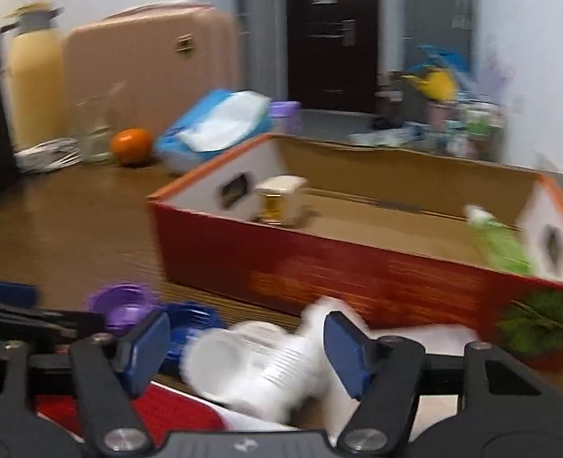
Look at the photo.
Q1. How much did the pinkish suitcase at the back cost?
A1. Can't tell from the photo.

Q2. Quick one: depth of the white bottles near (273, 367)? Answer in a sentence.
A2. The camera is separated from the white bottles near (273, 367) by 21.2 cm.

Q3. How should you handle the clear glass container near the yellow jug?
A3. Grip it gently; it may break.

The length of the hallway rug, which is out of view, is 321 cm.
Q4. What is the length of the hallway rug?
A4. 321 cm

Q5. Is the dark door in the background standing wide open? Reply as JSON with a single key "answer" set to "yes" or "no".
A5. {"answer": "no"}

